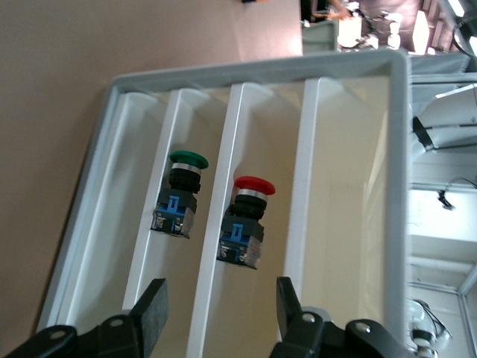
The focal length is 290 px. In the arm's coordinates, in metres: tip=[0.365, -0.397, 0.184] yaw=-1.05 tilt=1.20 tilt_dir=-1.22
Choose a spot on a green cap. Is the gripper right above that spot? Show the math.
Green cap: at (190, 159)
Where the gripper would land: (11, 242)
Offset right in the image ≈ 0.100 m
Offset up in the image ≈ 0.057 m
Image right, in the arm's axes = (cos(yaw), sin(yaw)) = (cos(-1.05), sin(-1.05)) = (0.498, -0.867)
Image up, in the arm's axes = (-sin(yaw), cos(yaw)) = (0.867, 0.498)
Move = offset right × image right + offset up × image up = 0.100 × (0.498, -0.867) + 0.057 × (0.867, 0.498) = (0.099, -0.058) m
Goal = tip + move = (0.365, -0.397) + (0.099, -0.058) = (0.464, -0.455) m
Distance to move = √(0.099² + (-0.058)²) = 0.115 m
Lined up (within 0.02 m)? 0.115 ≥ 0.02, so no
